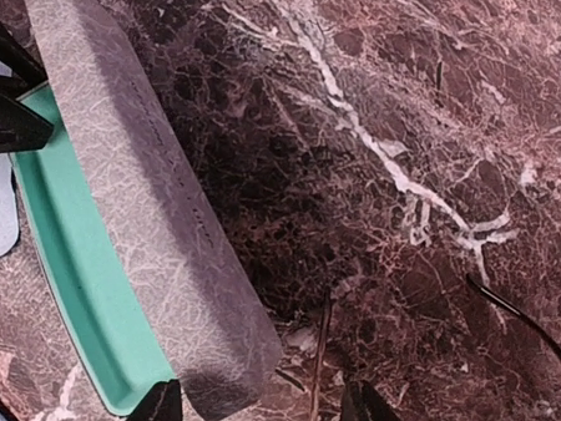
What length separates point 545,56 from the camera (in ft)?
0.673

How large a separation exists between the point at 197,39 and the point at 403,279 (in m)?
0.155

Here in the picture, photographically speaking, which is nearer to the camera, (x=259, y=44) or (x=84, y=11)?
(x=84, y=11)

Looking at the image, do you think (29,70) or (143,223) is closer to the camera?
(143,223)

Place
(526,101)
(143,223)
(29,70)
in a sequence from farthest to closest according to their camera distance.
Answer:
(526,101), (29,70), (143,223)

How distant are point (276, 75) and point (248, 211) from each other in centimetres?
6.8

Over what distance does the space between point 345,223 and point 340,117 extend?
0.050 metres

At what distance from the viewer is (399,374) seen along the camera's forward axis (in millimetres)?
179

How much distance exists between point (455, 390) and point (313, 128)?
0.141 m

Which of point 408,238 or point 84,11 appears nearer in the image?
point 84,11

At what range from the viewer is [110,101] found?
11.1 cm

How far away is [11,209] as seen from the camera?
0.189 m

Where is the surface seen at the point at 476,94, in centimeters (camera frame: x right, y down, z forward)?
(10.2, -5.9, 20.0)

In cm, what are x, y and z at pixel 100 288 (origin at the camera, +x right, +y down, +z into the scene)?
(-8.1, 3.6, 18.0)

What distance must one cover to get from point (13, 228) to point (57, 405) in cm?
9.1

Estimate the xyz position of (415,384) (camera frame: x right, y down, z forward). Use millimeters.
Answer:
(62, 79, 178)

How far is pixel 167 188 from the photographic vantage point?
116 mm

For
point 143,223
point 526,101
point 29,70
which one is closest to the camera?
point 143,223

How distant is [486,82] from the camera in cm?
20.1

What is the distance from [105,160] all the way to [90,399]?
0.131m

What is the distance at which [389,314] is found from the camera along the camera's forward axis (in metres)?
0.183

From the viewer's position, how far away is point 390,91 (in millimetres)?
200

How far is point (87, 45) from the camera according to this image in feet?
0.374
